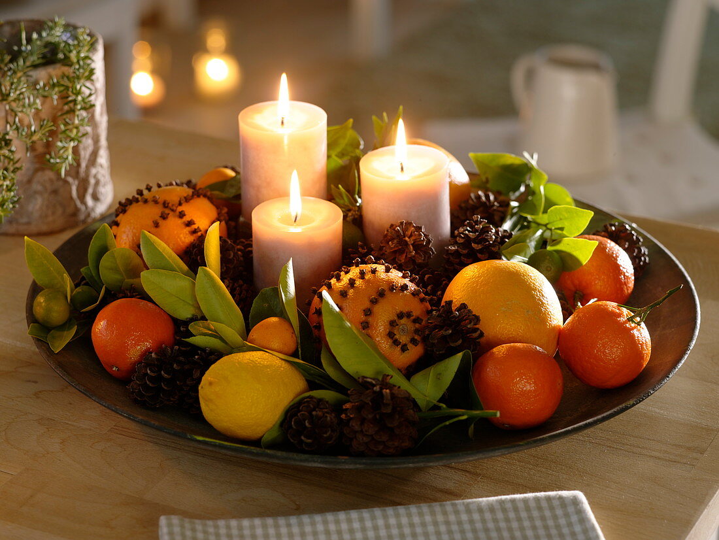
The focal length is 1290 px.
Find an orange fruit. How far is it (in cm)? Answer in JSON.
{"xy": [508, 303], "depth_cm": 89.0}
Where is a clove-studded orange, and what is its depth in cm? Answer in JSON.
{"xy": [378, 309], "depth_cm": 87.5}
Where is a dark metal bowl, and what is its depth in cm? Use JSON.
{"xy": [454, 439], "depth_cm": 85.4}
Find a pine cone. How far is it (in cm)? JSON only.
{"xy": [171, 377], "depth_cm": 86.3}
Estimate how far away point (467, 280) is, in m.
0.907
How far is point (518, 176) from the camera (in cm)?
110.1
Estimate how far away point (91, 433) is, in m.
0.923
